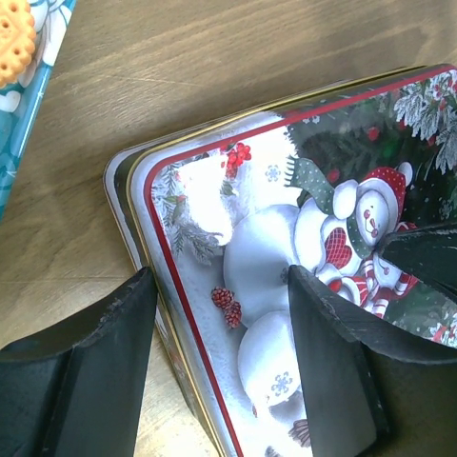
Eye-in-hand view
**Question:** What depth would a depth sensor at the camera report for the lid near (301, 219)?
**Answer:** 0.150 meters

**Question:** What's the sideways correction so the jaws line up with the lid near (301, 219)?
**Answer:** 0.032 meters right

